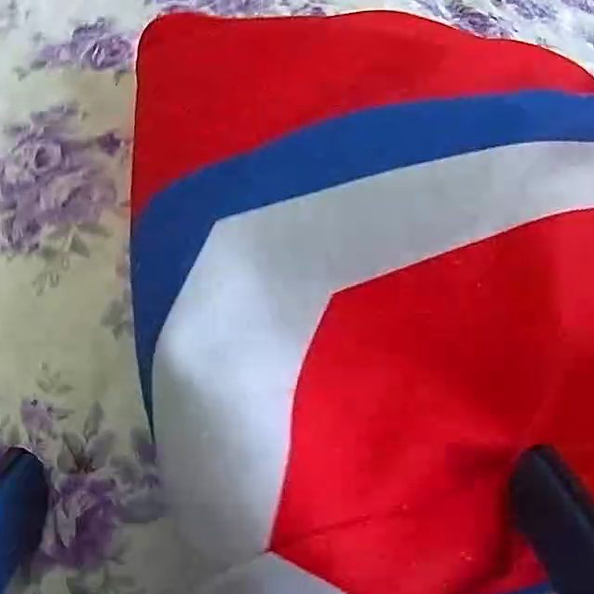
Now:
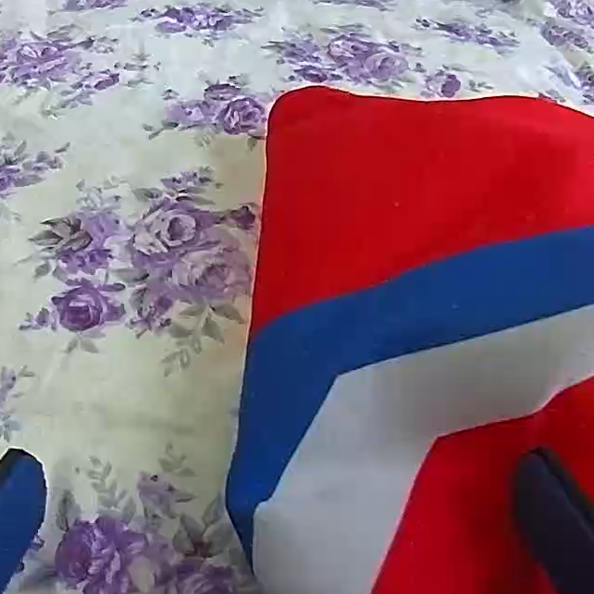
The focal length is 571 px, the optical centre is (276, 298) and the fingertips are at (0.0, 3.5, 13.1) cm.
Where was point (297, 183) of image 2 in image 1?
[164, 96]
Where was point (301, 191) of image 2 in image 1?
[167, 103]
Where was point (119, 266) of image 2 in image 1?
out of view
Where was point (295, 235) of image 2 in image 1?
[163, 142]
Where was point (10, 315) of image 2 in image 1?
out of view
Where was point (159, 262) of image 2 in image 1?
[27, 190]
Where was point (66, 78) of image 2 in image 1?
out of view
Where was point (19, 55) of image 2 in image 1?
out of view
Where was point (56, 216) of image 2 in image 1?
out of view
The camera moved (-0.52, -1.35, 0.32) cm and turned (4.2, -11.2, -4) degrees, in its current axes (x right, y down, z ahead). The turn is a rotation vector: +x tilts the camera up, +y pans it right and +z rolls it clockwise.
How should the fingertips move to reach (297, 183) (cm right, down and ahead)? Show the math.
Match in image 1: (164, 96)
Lens distortion: too large to triangulate
Estimated depth ≈ 15.5 cm
Right of the camera = (x − centre x) × depth / focal length = (297 − 276) × 15.5 / 571 = 0.6 cm
Down from the camera = (y − centre y) × depth / focal length = (183 − 298) × 15.5 / 571 = -3.1 cm
From the fingertips = (right, down, depth) − fingertips = (0.6, -3.1, 15.5) − (0.0, 3.5, 13.1) = (0.6, -6.6, 2.4) cm
Between the fingers? no
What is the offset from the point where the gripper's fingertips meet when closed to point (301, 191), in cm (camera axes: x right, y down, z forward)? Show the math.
Match in image 1: (167, 103)
Lens distortion: too large to triangulate
Estimated depth ≈ 15.3 cm
Right of the camera = (x − centre x) × depth / focal length = (301 − 276) × 15.3 / 571 = 0.7 cm
Down from the camera = (y − centre y) × depth / focal length = (191 − 298) × 15.3 / 571 = -2.9 cm
From the fingertips = (right, down, depth) − fingertips = (0.7, -2.9, 15.3) − (0.0, 3.5, 13.1) = (0.7, -6.4, 2.2) cm
Between the fingers? no
